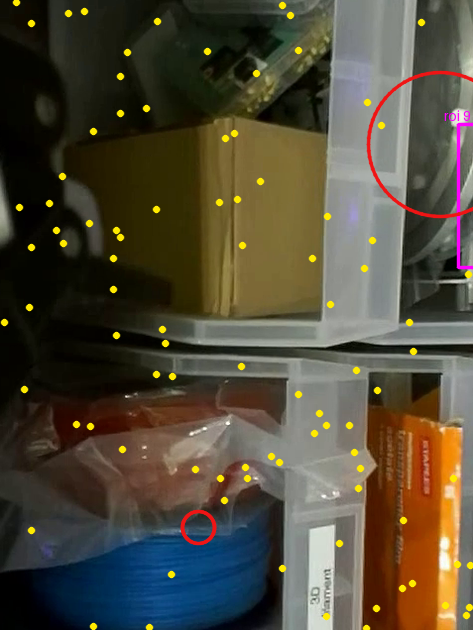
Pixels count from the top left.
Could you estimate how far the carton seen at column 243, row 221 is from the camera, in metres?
Roughly 0.371 m

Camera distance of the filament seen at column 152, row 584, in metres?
Roughly 0.407 m

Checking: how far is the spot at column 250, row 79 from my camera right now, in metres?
Roughly 0.426 m

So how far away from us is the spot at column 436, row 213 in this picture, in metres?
Roughly 0.430 m

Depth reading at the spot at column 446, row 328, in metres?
Roughly 0.432 m

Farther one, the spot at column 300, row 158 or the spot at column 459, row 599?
The spot at column 459, row 599

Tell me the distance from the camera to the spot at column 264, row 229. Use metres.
Roughly 0.379 m

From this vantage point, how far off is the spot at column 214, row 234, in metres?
Roughly 0.372 m

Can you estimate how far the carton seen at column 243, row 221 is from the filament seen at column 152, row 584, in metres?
Roughly 0.212 m

